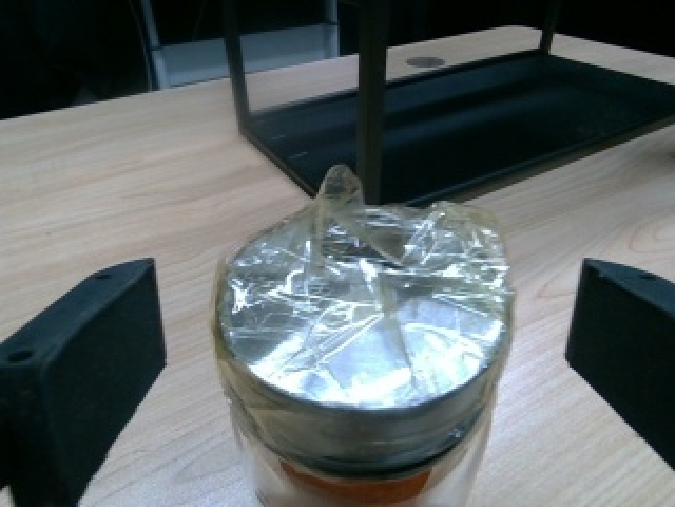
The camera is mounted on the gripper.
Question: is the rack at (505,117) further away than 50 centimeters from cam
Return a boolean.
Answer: False

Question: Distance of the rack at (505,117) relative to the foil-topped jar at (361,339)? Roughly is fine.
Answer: ~37 centimeters

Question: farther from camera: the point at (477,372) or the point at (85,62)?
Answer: The point at (85,62)

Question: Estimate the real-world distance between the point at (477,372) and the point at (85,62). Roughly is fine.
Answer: ~208 centimeters

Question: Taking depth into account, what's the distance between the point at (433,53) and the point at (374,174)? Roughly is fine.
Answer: ~42 centimeters

